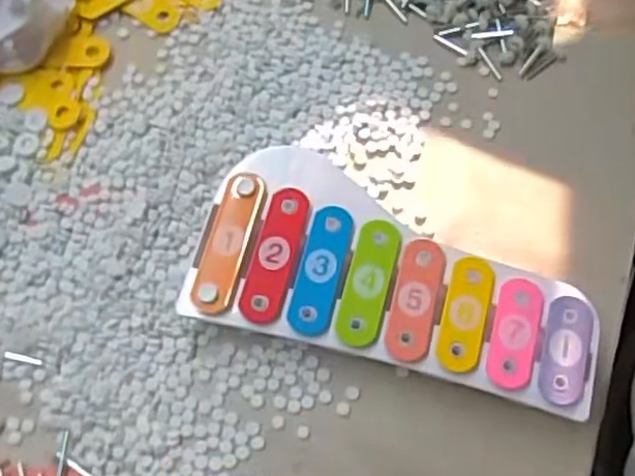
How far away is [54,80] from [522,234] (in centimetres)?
32.4

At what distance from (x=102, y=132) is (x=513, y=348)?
0.959 ft

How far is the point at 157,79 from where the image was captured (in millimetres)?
467

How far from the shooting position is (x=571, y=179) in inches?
16.96

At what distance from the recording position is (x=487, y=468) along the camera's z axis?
37.1 centimetres

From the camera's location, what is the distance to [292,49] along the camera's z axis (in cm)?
47.0

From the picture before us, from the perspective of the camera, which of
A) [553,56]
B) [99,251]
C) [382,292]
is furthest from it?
[553,56]

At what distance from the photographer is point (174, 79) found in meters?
0.466

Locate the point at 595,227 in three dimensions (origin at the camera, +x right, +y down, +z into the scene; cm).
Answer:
(17.1, -0.7, 41.9)

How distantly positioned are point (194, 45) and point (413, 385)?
0.904 ft

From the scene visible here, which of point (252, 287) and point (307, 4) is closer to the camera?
point (252, 287)

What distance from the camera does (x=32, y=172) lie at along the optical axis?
0.435 metres

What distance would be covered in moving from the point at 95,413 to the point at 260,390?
93mm

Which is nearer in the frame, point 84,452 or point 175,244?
point 84,452

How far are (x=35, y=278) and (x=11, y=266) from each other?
0.059 ft

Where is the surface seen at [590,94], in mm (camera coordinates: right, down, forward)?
(182, -96, 454)

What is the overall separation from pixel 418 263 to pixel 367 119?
0.118 metres

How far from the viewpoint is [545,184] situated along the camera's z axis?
1.415 ft

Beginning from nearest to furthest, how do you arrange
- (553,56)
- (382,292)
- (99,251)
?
(382,292), (99,251), (553,56)

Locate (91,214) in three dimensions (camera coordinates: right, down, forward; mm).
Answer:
(-143, -15, 429)

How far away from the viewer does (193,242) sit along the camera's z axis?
1.392 ft

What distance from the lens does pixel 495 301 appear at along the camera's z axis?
14.65 inches
